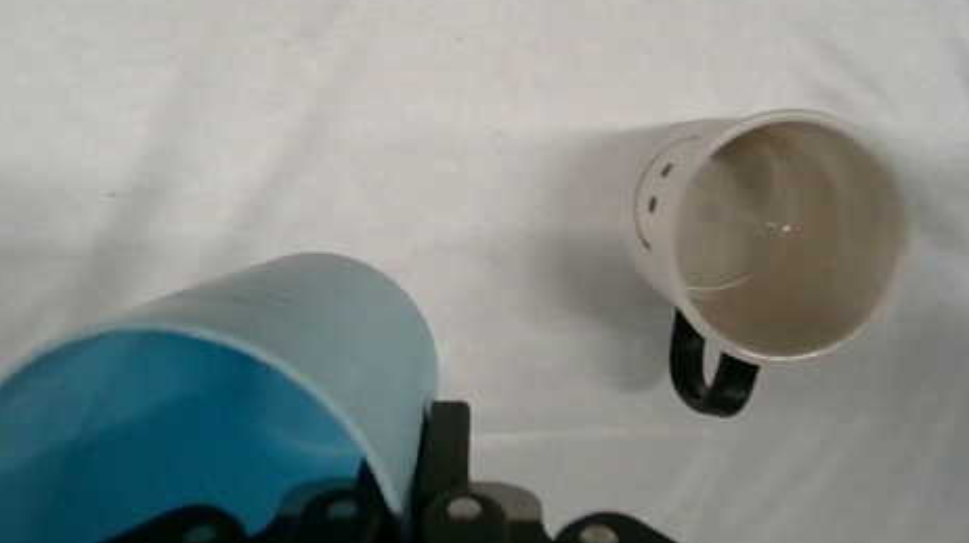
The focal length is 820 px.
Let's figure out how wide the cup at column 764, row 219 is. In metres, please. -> My estimate is 0.096 metres.
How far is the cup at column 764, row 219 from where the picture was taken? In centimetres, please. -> It's 37.8 centimetres away.
